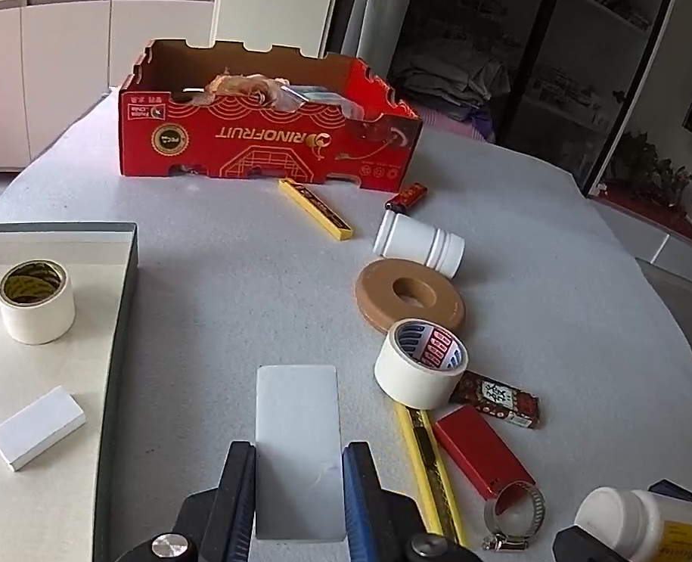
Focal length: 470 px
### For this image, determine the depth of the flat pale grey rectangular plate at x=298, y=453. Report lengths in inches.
4.4 inches.

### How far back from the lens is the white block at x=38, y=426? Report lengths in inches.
7.2 inches.

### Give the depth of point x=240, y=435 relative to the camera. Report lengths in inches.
9.0 inches.

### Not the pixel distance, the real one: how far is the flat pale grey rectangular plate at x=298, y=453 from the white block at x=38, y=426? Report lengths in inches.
6.1 inches.

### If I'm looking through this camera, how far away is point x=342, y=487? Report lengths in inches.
4.3 inches.

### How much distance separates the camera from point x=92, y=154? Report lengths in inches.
16.6 inches.

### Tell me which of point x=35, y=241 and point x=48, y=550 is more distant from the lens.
Point x=35, y=241.

